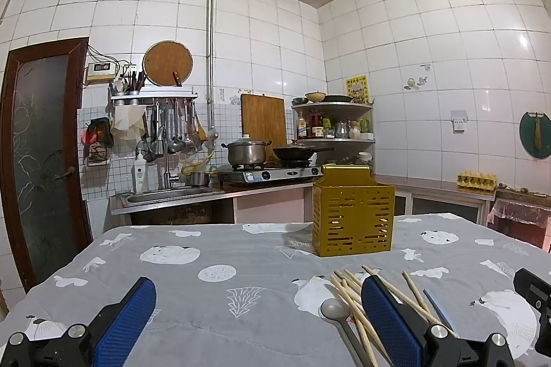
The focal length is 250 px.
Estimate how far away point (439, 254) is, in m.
0.39
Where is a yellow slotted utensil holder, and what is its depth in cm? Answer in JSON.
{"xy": [353, 219], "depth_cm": 43.6}
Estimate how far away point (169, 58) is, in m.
1.47
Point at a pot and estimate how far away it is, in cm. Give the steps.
Location: (247, 153)
Edges: (227, 154), (265, 148)
Size in pixels = √((265 - 227)² + (154 - 148)²) = 38 px
Actual size ≈ 24.2 cm
Distance = focal length · actual size / size in pixels = 250 · 24.2 / 38 = 159.2 cm
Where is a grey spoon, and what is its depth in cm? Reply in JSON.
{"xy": [354, 350], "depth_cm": 20.5}
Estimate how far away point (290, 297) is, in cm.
31.8
